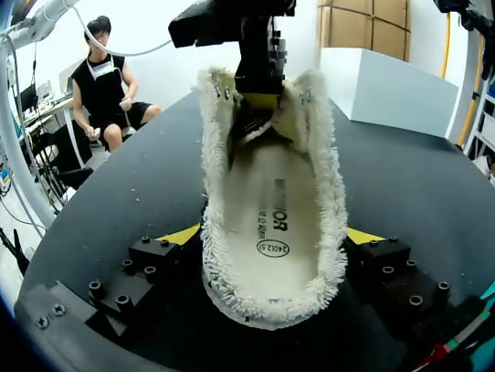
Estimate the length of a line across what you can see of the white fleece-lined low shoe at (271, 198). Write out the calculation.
True span ≈ 6.6 cm
Edge pixels: (208, 199), (344, 197)
Apparent span = √((344 - 208)² + (199 - 197)²) = 136 px
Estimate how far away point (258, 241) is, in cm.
10.0
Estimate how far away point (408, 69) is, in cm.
27.0
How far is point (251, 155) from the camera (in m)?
0.165
